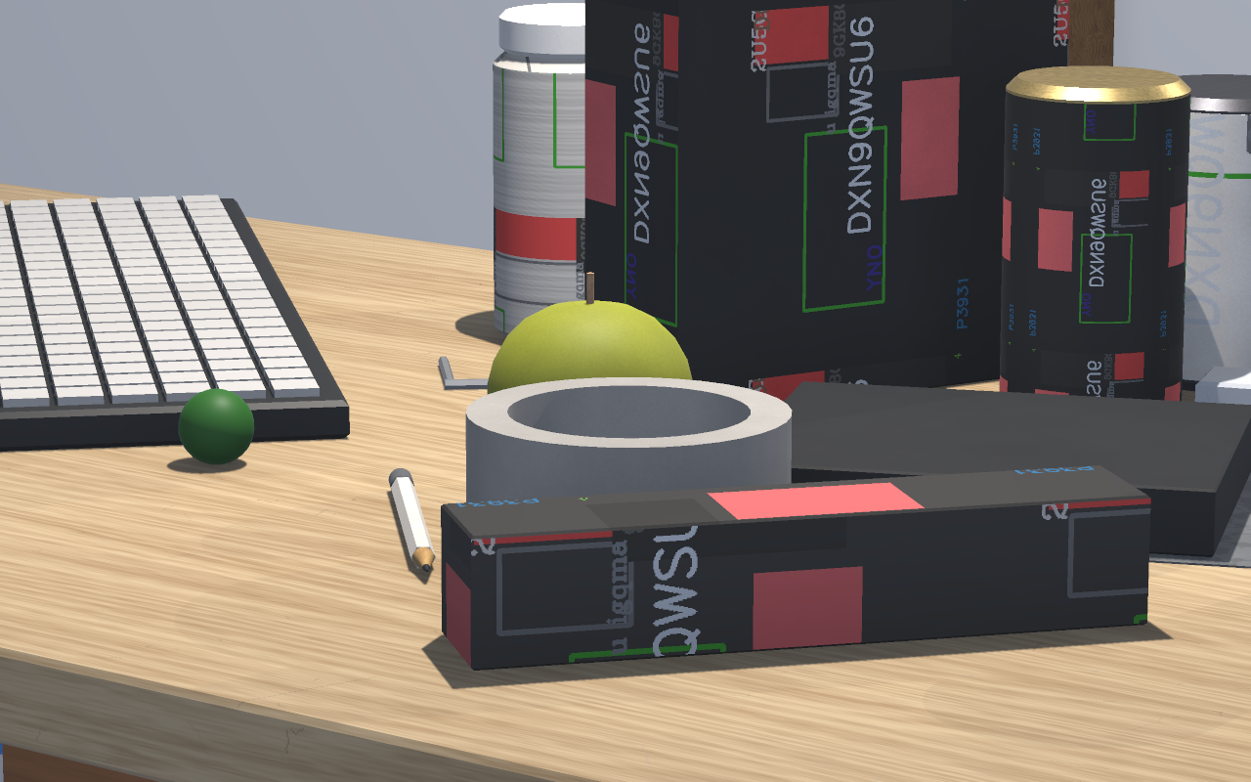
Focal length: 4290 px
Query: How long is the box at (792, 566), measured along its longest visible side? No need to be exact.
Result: 21 centimetres
